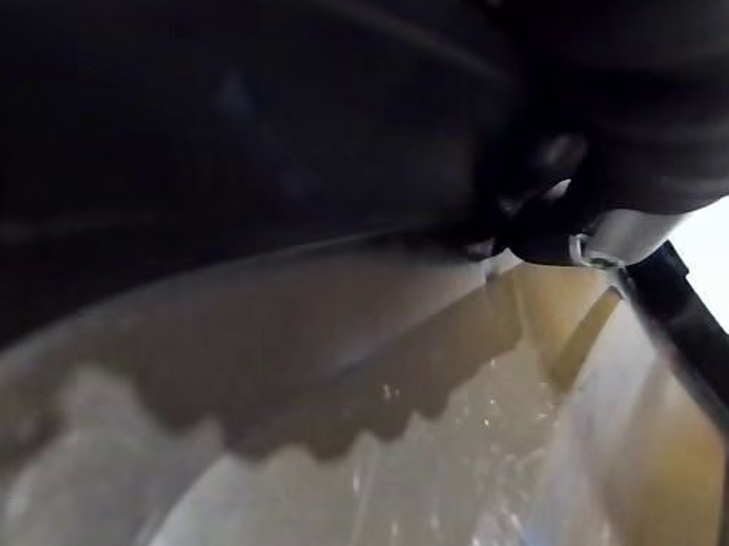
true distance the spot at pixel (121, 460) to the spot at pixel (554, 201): 100 mm
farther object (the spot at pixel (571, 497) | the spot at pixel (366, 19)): the spot at pixel (571, 497)
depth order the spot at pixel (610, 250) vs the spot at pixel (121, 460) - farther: the spot at pixel (610, 250)
